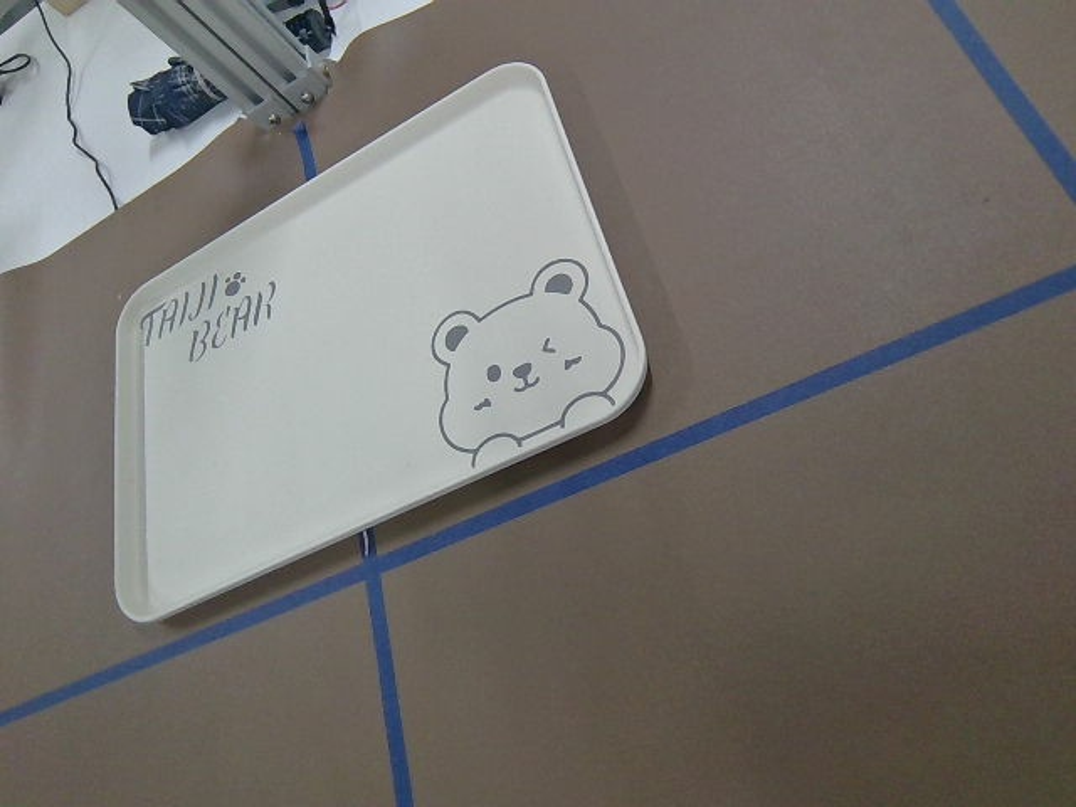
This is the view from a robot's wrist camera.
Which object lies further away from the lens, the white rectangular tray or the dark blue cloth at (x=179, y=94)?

the dark blue cloth

